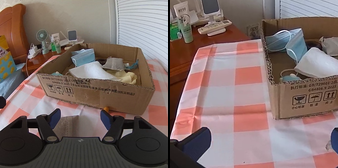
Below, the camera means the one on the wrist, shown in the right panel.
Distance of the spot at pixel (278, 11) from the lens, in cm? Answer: 100.7 cm
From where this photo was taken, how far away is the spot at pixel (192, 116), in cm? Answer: 30.3 cm
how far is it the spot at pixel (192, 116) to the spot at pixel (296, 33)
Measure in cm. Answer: 25.9 cm
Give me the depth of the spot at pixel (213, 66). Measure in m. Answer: 0.418 m
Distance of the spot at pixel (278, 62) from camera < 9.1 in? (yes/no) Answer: No
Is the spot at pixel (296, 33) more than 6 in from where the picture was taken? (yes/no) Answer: Yes
